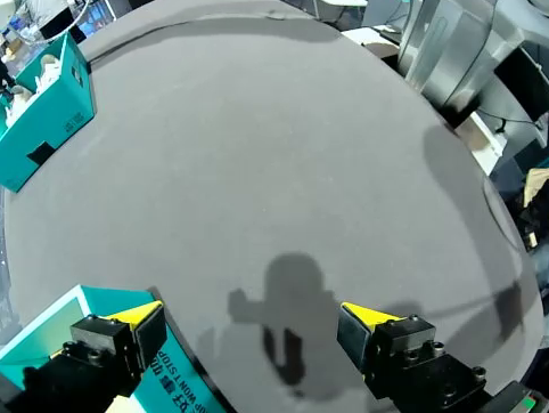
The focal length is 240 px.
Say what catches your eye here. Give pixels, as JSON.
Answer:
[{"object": "shoebox", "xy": [38, 118]}]

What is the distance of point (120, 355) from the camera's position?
0.184 feet

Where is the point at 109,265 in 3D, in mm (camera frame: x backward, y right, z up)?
(-289, -244, -84)

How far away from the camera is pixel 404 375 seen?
0.166 ft

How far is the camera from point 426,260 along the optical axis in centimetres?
29.7

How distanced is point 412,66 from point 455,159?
0.461 m

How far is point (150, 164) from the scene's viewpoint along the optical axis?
345 millimetres

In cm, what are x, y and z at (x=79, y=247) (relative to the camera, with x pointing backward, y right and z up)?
(-29.6, -32.0, -6.2)

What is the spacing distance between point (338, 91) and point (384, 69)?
0.162 metres

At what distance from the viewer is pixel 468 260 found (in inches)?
11.62

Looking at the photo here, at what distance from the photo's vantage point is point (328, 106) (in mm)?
385

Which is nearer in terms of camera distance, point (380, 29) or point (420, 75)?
point (420, 75)

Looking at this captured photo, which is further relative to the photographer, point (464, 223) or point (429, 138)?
point (429, 138)

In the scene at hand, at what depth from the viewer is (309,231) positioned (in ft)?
1.023

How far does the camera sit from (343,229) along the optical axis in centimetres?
31.3

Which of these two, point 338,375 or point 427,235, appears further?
point 427,235

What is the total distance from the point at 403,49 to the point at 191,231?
91.7 cm

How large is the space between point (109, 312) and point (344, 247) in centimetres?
28.3
